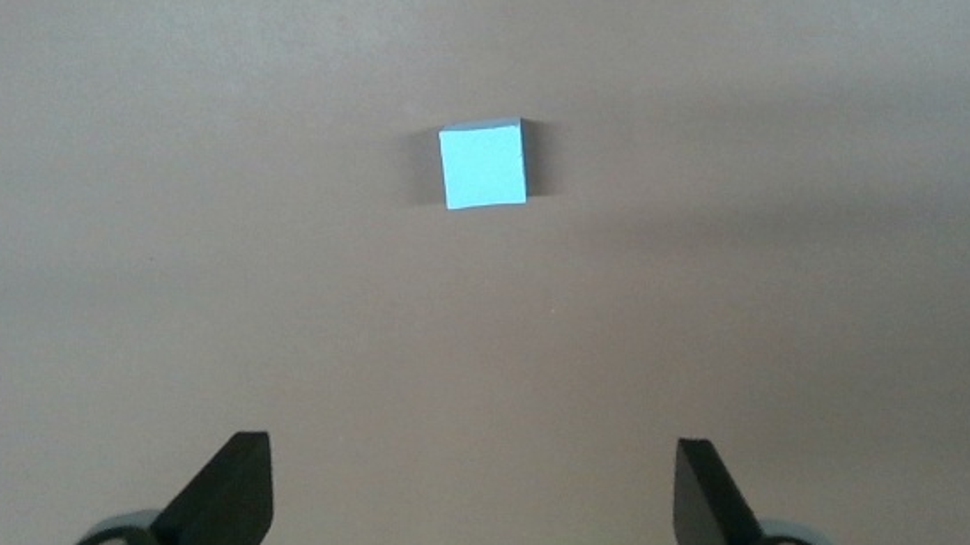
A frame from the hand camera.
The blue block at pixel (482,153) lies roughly 363 millimetres from the fingertips.
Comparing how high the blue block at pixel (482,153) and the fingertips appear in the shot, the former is higher.
